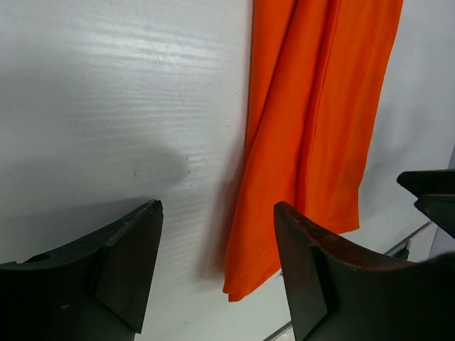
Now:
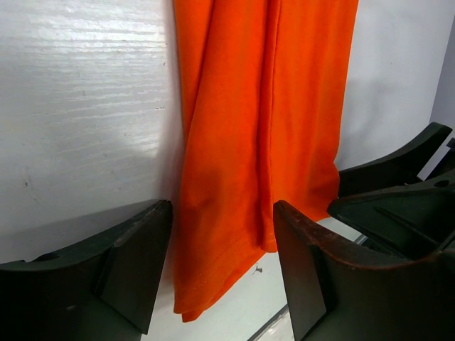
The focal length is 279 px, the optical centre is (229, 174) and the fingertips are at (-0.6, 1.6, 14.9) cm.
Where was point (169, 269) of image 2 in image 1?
[220, 258]
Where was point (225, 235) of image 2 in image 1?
[265, 235]
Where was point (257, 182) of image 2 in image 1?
[294, 195]
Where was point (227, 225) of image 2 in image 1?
[268, 227]
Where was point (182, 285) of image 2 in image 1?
[231, 270]
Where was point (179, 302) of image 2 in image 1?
[228, 284]
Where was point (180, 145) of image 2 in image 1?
[240, 161]
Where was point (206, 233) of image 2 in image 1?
[252, 231]
